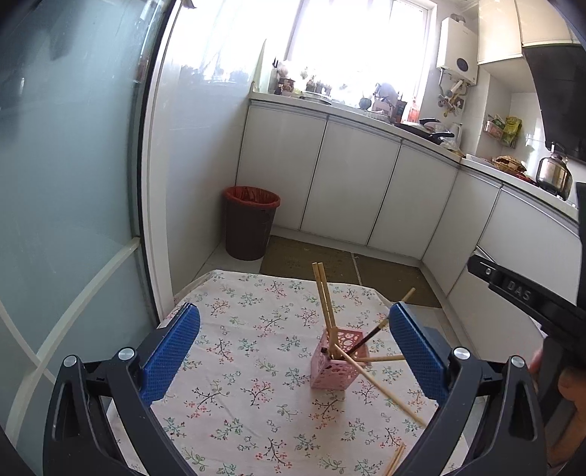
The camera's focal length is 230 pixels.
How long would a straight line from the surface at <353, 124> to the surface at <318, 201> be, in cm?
Looks like 44.9 centimetres.
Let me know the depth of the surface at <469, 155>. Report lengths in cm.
Close to 113.6 centimetres.
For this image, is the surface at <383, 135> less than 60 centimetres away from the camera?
No.
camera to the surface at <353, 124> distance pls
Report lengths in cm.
The camera is 102.3 centimetres from the surface at <353, 124>.
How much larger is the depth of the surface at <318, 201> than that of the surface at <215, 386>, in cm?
Approximately 91.2 centimetres.
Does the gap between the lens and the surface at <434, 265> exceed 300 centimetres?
No.
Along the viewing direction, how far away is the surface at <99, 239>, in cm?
I'd estimate 22.9 centimetres.
